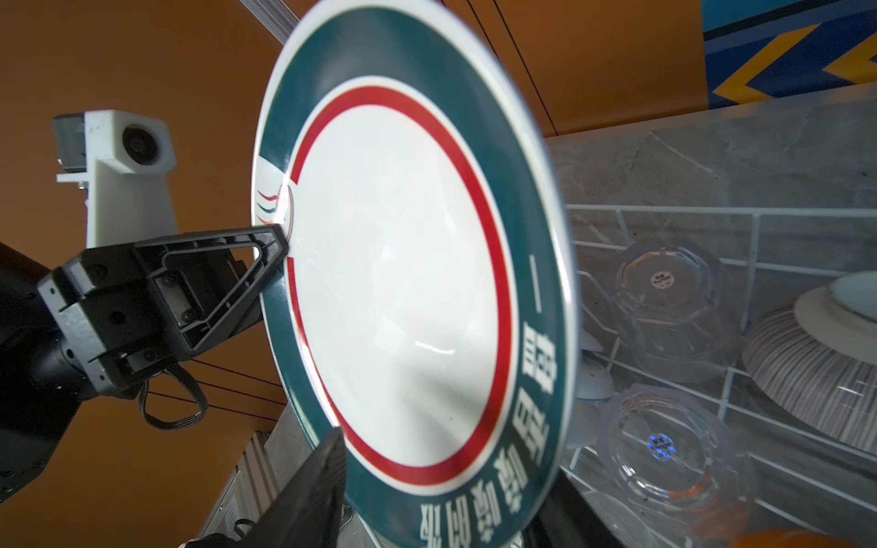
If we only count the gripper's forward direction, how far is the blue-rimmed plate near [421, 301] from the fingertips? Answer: 1.0 inches
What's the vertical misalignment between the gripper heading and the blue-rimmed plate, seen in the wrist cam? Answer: Up: 1.2 inches
